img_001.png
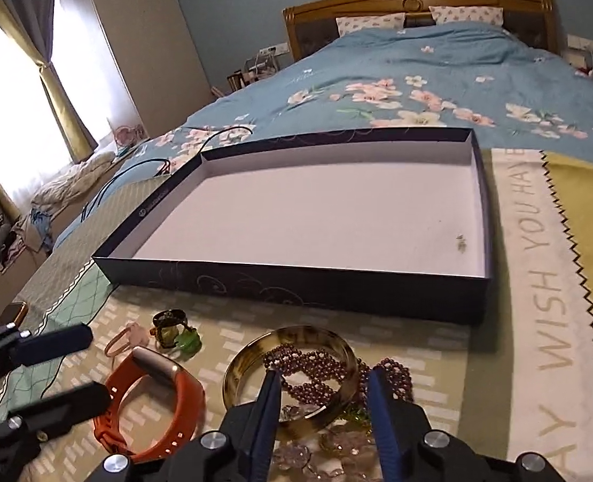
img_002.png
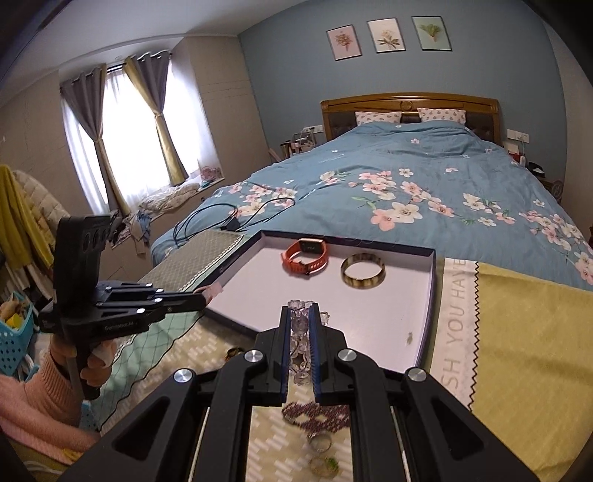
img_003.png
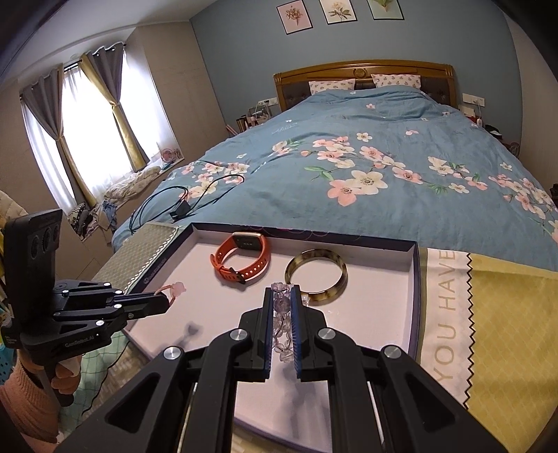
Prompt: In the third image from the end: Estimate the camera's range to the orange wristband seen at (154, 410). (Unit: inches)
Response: 5.9

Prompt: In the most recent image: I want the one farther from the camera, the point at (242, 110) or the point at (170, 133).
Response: point at (242, 110)

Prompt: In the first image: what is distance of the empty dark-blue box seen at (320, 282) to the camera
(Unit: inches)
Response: 6.3

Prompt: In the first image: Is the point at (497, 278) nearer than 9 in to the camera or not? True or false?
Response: True.

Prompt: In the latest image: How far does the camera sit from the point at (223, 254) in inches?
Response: 10.3

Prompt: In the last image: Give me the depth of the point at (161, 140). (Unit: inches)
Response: 83.3

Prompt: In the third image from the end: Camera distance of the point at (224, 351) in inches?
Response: 6.8

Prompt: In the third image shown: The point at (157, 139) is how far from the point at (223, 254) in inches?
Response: 106.1

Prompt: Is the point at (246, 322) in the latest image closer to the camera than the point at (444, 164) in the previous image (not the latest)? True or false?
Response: True.

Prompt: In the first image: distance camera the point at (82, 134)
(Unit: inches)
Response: 81.1

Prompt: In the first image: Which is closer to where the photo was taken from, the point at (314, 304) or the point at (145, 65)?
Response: point at (314, 304)

